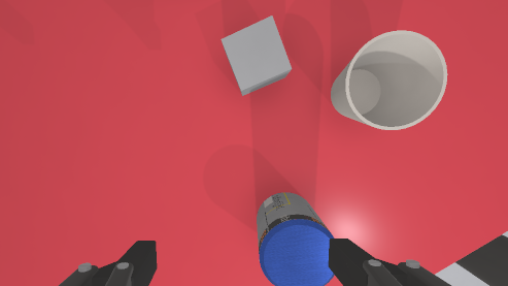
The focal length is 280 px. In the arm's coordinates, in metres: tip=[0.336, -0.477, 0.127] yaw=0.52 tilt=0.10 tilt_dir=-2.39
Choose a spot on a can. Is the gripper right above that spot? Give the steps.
Can: pixel (293, 244)
Going straight down, the gripper lands at: (246, 175)
Offset right in the image ≈ 0.043 m
Offset up in the image ≈ -0.043 m
Image right, in the arm's axes = (cos(yaw), sin(yaw)) = (cos(0.52), sin(0.52)) = (0.868, 0.497)
Image up, in the arm's axes = (-sin(yaw), cos(yaw)) = (-0.497, 0.868)
Move = offset right × image right + offset up × image up = 0.043 × (0.868, 0.497) + (-0.043) × (-0.497, 0.868) = (0.059, -0.016) m
Goal = tip + move = (0.336, -0.477) + (0.059, -0.016) = (0.395, -0.493) m
Distance to move = √(0.059² + (-0.016)²) = 0.061 m
Lined up (within 0.02 m)? 0.061 ≥ 0.02, so no
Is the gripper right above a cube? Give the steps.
Cube: pixel (257, 56)
Going straight down, the gripper lands at: (246, 175)
Offset right in the image ≈ 0.010 m
Offset up in the image ≈ 0.134 m
Image right, in the arm's axes = (cos(yaw), sin(yaw)) = (cos(0.52), sin(0.52)) = (0.868, 0.497)
Image up, in the arm's axes = (-sin(yaw), cos(yaw)) = (-0.497, 0.868)
Move = offset right × image right + offset up × image up = 0.010 × (0.868, 0.497) + 0.134 × (-0.497, 0.868) = (-0.058, 0.121) m
Goal = tip + move = (0.336, -0.477) + (-0.058, 0.121) = (0.278, -0.356) m
Distance to move = √((-0.058)² + 0.121²) = 0.134 m
Lined up (within 0.02 m)? 0.134 ≥ 0.02, so no
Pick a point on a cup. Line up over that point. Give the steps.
Cup: pixel (392, 82)
Going straight down, the gripper lands at: (246, 175)
Offset right in the image ≈ 0.157 m
Offset up in the image ≈ 0.109 m
Image right, in the arm's axes = (cos(yaw), sin(yaw)) = (cos(0.52), sin(0.52)) = (0.868, 0.497)
Image up, in the arm's axes = (-sin(yaw), cos(yaw)) = (-0.497, 0.868)
Move = offset right × image right + offset up × image up = 0.157 × (0.868, 0.497) + 0.109 × (-0.497, 0.868) = (0.082, 0.173) m
Goal = tip + move = (0.336, -0.477) + (0.082, 0.173) = (0.418, -0.304) m
Distance to move = √(0.082² + 0.173²) = 0.191 m
Lined up before moving (within 0.02 m)? 0.191 ≥ 0.02, so no
